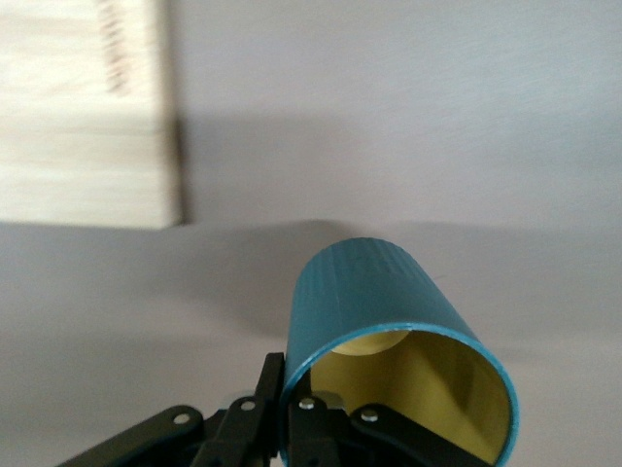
How do the spot at column 545, row 351 and the dark teal cup near column 374, row 297 compare, which is closer to the camera? Tell me briefly.
Answer: Looks like the dark teal cup near column 374, row 297.
How do the spot at column 288, row 313 and the spot at column 156, row 190 compare, which is closer to the camera? Tell me briefly.
Answer: Looks like the spot at column 156, row 190.
How do the spot at column 66, row 146 and the spot at column 68, row 271 compare, which is closer to the camera? Tell me briefly.
Answer: Looks like the spot at column 66, row 146.
